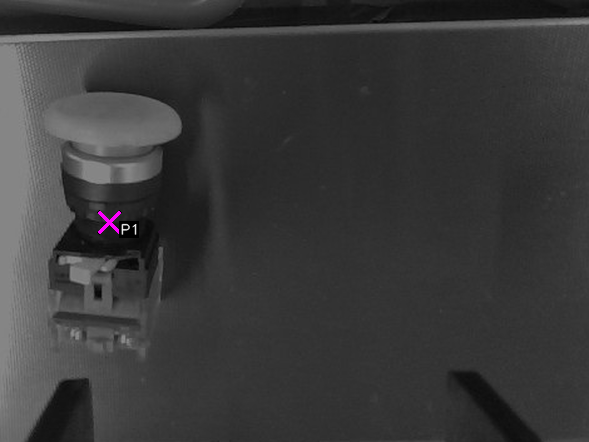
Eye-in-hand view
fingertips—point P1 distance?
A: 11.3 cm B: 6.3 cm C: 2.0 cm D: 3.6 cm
B
